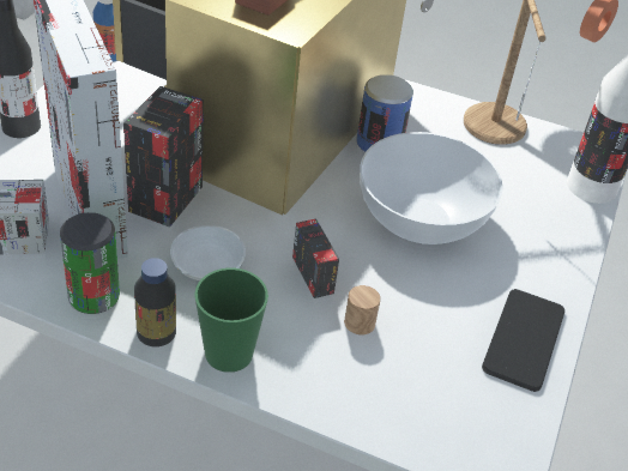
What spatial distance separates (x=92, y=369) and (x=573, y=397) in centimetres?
107.6

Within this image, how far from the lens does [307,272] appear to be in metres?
1.239

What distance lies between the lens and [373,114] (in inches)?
55.47

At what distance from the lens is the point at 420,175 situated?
4.608 ft

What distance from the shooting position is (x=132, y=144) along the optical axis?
1.231 m

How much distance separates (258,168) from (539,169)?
1.508ft

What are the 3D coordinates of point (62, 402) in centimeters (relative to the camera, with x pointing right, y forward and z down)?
(-54.0, 200.2, 35.8)

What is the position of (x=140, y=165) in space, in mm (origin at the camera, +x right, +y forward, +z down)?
(-233, 1251, -94)

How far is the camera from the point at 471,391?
1152 mm

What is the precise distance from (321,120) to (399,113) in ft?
0.462

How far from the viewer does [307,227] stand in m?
1.236

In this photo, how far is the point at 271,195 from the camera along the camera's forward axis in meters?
1.334

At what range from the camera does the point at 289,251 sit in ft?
4.252

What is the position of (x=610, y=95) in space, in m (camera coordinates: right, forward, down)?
(0.410, 1.312, -0.194)

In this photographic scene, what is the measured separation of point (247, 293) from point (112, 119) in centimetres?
26.3

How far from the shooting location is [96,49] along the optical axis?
3.527ft
